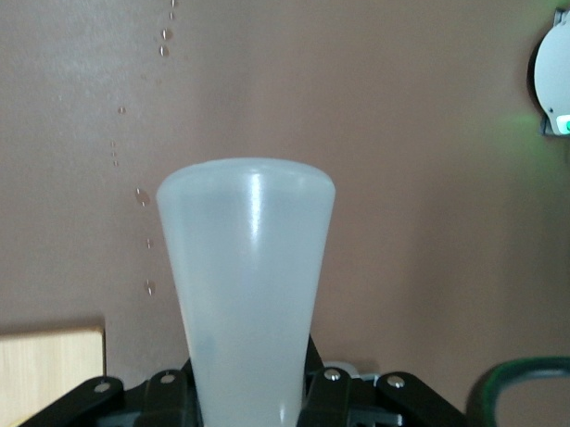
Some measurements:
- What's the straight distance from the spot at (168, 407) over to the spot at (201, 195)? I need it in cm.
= 6.3
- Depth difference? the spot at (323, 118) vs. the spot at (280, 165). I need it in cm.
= 30.9
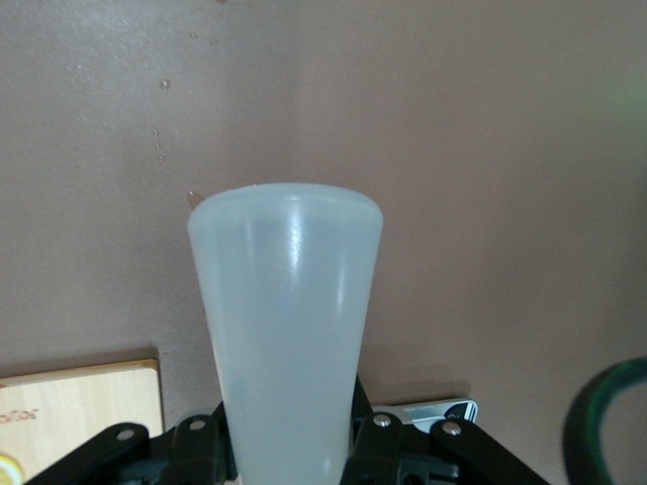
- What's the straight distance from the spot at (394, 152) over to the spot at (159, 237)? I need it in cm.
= 21.3
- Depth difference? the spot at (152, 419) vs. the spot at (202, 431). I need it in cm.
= 21.9
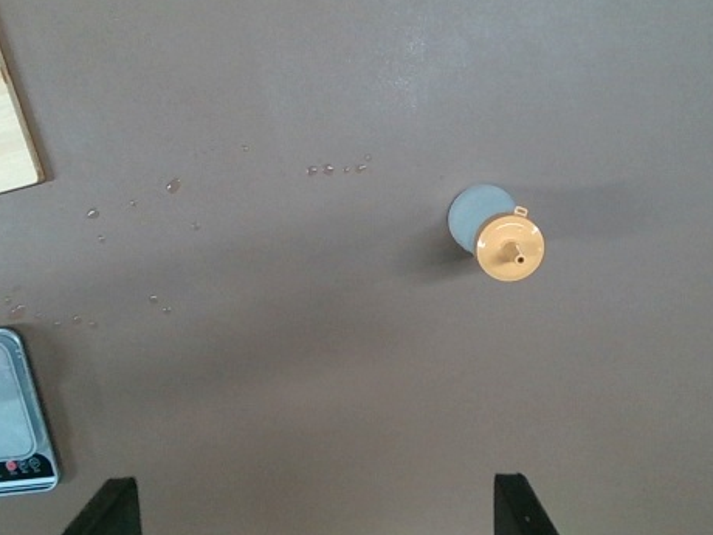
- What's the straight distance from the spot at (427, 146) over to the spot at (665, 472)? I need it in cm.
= 45.8
